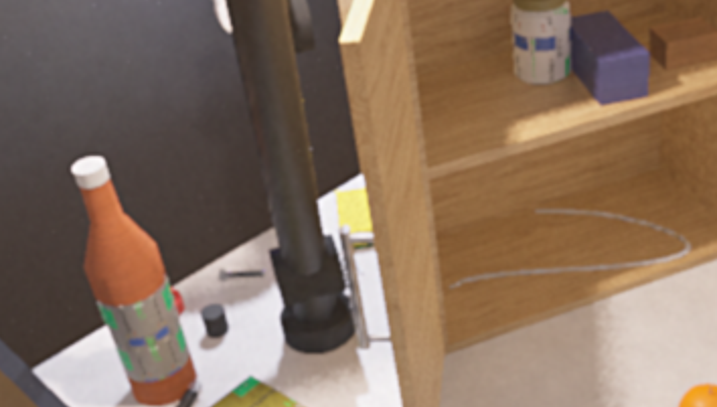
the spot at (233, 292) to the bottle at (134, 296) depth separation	24.4 centimetres
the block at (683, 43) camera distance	109.3 centimetres
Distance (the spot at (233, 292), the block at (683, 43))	64.4 centimetres
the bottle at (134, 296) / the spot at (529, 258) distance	49.3 centimetres
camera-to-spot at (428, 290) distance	101.5 centimetres
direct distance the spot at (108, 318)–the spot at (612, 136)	69.4 centimetres
